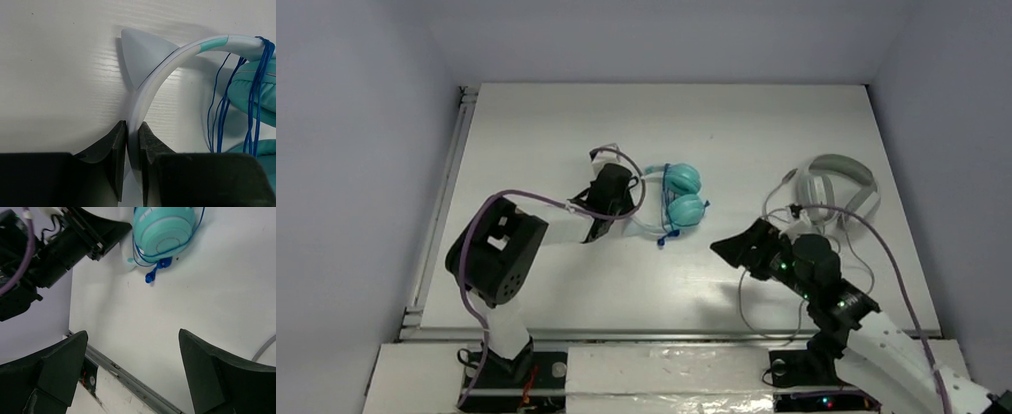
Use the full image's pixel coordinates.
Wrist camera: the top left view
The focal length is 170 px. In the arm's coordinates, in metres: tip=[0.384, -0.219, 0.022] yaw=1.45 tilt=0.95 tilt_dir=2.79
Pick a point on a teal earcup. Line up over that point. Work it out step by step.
Teal earcup: at (240, 91)
Where the gripper would land: (130, 123)
Gap right in the image ≈ 0.082 m
Gap up in the image ≈ 0.027 m
Image right, in the arm's axes = (cos(yaw), sin(yaw)) = (cos(1.45), sin(1.45)) = (0.121, 0.993)
Image up, in the arm's axes = (-sin(yaw), cos(yaw)) = (-0.993, 0.121)
Move = gap right × image right + gap up × image up = 0.082 × (0.121, 0.993) + 0.027 × (-0.993, 0.121) = (-0.017, 0.085) m
New position = tip + move = (0.384, -0.219) + (-0.017, 0.085) = (0.367, -0.134) m
Length of the move = √((-0.017)² + 0.085²) = 0.087 m
Lined up before moving (within 0.02 m)? 0.087 ≥ 0.02, so no
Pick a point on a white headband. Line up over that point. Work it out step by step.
White headband: at (146, 92)
Where the gripper would land: (130, 123)
Gap right in the image ≈ 0.001 m
Gap up in the image ≈ 0.024 m
Image right, in the arm's axes = (cos(yaw), sin(yaw)) = (cos(1.45), sin(1.45)) = (0.121, 0.993)
Image up, in the arm's axes = (-sin(yaw), cos(yaw)) = (-0.993, 0.121)
Move = gap right × image right + gap up × image up = 0.001 × (0.121, 0.993) + 0.024 × (-0.993, 0.121) = (-0.024, 0.004) m
New position = tip + move = (0.384, -0.219) + (-0.024, 0.004) = (0.360, -0.215) m
Length of the move = √((-0.024)² + 0.004²) = 0.024 m
Lined up before moving (within 0.02 m)? 0.024 ≥ 0.02, so no
